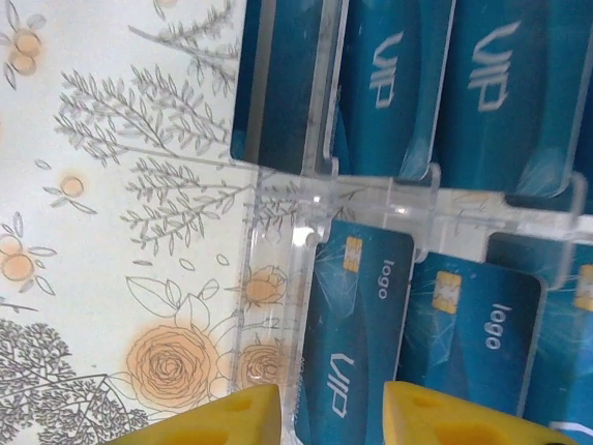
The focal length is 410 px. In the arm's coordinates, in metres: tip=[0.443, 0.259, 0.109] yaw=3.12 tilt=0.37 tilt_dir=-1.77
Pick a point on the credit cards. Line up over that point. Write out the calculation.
Credit cards: pixel (356, 342)
Where the gripper would land: (322, 341)
Gap right in the picture ≈ 0.010 m
Gap up in the picture ≈ 0.003 m
Picture right, in the arm's axes = (cos(yaw), sin(yaw)) = (cos(3.12), sin(3.12)) = (-1.000, 0.022)
Picture up, in the arm's axes = (-sin(yaw), cos(yaw)) = (-0.022, -1.000)
Move = gap right · picture right + gap up · picture up = 0.010 · (-1.000, 0.022) + 0.003 · (-0.022, -1.000) = (-0.010, -0.003) m
New position = tip + move = (0.443, 0.259) + (-0.010, -0.003) = (0.433, 0.256) m
Length of the move = √((-0.010)² + (-0.003)²) = 0.010 m
Lined up to begin with (within 0.02 m)? 0.010 < 0.02, so yes
